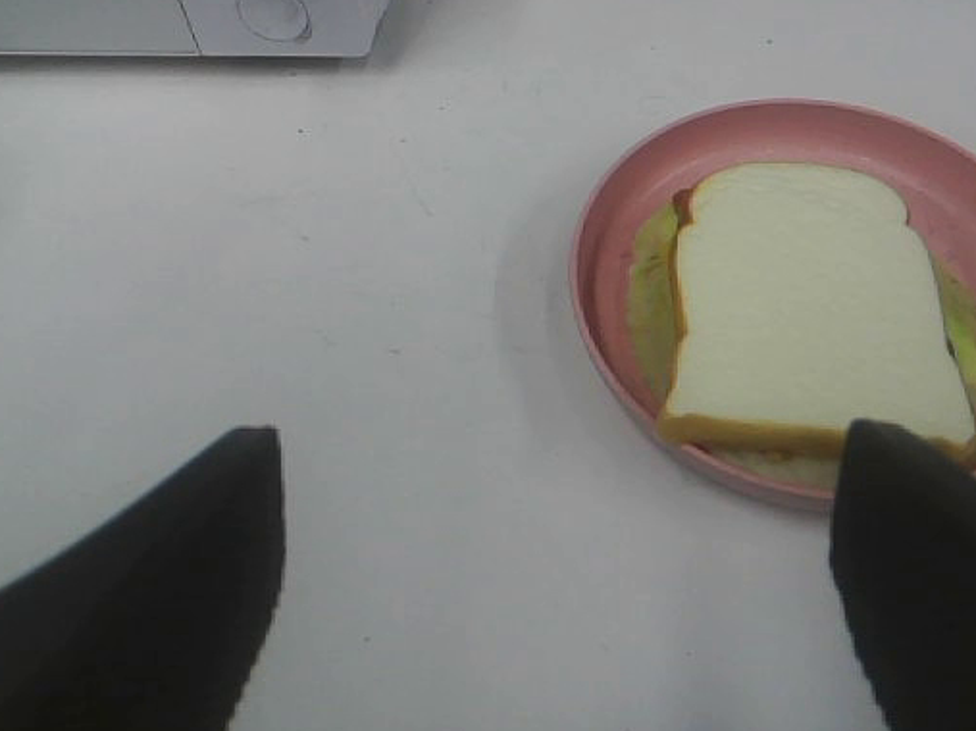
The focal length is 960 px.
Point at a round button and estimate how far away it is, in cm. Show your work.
Position in the image: (274, 12)
Endpoints: (239, 13), (307, 13)
Size in the image = 307 - 239 = 68 px
True size ~ 3.5 cm
Depth = focal length * true size / size in the image = 960 * 3.5 / 68 = 49.4 cm
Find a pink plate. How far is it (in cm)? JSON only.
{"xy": [975, 222], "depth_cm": 43.5}
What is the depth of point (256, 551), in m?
0.11
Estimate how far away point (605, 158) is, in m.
0.49
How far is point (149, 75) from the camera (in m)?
0.54
